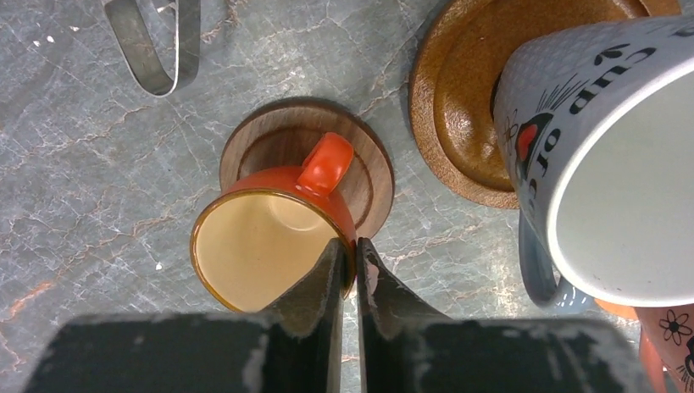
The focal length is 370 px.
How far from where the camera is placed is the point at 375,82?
0.165 metres

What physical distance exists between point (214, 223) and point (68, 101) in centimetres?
10.8

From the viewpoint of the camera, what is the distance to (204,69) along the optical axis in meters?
0.168

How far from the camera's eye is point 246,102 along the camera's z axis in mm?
174

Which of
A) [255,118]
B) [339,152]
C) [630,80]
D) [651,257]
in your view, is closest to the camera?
[630,80]

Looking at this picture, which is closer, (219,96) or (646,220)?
(646,220)

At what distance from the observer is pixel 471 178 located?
0.173 m

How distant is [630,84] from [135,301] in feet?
0.928

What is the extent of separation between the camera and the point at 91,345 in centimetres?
3.2

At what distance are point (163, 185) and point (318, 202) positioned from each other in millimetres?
111

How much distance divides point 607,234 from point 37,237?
0.289 m

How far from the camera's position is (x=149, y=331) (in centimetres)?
3.3

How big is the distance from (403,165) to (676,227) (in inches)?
4.31

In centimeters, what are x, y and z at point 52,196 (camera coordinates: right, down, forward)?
(-16.6, 0.0, 20.9)

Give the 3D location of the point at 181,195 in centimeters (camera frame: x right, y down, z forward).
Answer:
(-9.1, -0.1, 20.3)

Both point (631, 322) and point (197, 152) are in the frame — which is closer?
point (197, 152)

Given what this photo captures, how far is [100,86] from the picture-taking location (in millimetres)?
175

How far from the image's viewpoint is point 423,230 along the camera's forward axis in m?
0.204

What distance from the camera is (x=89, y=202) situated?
209 millimetres

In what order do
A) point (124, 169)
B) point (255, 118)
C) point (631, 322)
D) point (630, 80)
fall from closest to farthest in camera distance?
point (630, 80), point (255, 118), point (124, 169), point (631, 322)

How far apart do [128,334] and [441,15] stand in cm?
14.8

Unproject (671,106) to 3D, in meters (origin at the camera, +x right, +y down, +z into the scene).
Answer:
(0.082, -0.023, 0.090)

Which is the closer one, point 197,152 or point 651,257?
point 651,257
